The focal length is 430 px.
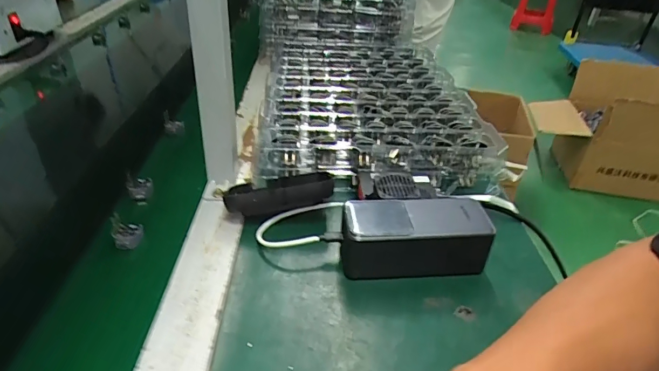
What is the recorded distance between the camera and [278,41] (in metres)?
0.78

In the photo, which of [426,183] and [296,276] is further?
[426,183]

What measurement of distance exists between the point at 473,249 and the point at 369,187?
0.391ft

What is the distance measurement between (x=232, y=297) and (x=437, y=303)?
172mm

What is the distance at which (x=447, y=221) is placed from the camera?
0.38 m

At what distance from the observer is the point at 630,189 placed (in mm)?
1747

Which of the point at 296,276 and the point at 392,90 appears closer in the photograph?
the point at 296,276

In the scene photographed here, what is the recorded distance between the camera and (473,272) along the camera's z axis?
391 mm

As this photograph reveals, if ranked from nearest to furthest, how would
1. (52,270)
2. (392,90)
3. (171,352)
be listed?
(171,352) < (392,90) < (52,270)

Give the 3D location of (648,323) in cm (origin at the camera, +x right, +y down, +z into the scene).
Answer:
(20.2, 8.7, 27.4)

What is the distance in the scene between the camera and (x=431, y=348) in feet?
1.09

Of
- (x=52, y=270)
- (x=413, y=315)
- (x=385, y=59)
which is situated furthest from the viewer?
(x=52, y=270)

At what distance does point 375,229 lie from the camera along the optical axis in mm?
361

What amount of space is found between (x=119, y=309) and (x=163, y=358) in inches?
6.96

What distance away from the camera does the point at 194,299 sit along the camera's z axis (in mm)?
355

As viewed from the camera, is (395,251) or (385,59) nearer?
(395,251)

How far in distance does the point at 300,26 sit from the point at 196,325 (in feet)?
1.91

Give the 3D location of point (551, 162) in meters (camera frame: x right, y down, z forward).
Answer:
(0.941, -0.099, 1.827)

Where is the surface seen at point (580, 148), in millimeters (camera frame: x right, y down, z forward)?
(1044, -156, 1798)

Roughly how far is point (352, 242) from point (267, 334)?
0.10 meters

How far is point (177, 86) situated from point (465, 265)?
1.438 feet

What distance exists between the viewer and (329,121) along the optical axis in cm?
53.0

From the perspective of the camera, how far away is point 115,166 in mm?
715
